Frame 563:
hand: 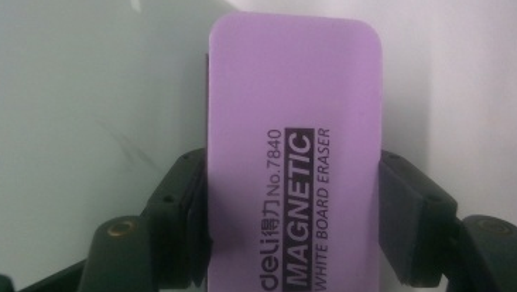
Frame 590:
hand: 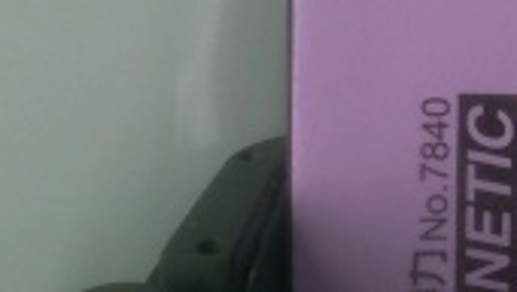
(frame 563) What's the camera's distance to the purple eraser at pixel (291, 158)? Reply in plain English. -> The depth of the purple eraser at pixel (291, 158) is 7.8 cm.
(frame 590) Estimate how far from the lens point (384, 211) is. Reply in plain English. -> The z-distance from the camera to point (384, 211) is 7.6 cm.
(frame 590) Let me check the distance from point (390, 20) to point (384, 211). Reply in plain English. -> Point (390, 20) and point (384, 211) sit about 2.3 cm from each other.
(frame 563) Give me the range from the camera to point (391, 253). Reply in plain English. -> The range from the camera to point (391, 253) is 7.6 cm.
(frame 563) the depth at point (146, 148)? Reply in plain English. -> The estimated depth of point (146, 148) from the camera is 18.3 cm.
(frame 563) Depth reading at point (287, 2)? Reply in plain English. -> The distance from the camera to point (287, 2) is 18.0 cm.
